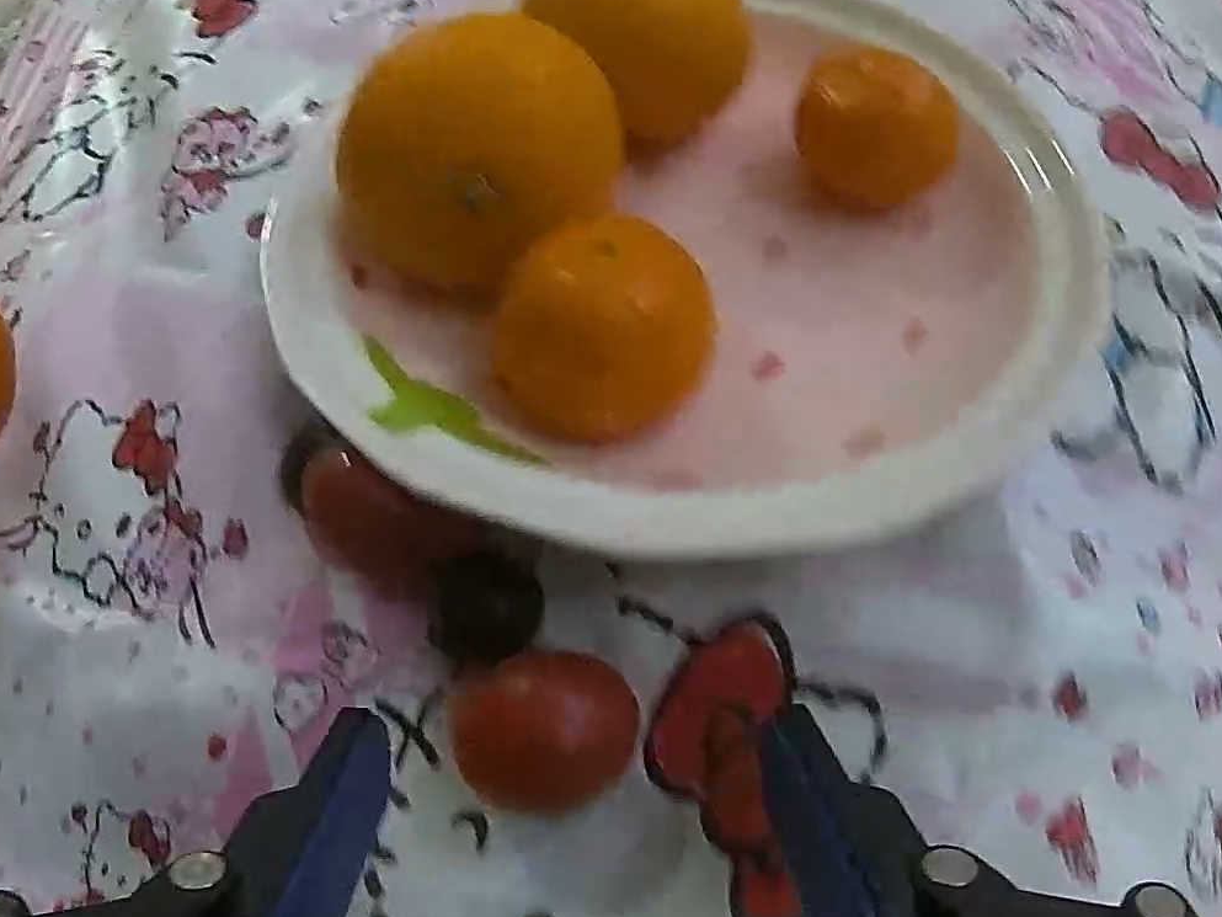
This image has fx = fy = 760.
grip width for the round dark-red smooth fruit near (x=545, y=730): 33 millimetres
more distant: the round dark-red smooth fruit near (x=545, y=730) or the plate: the plate
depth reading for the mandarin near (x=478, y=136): 131 millimetres
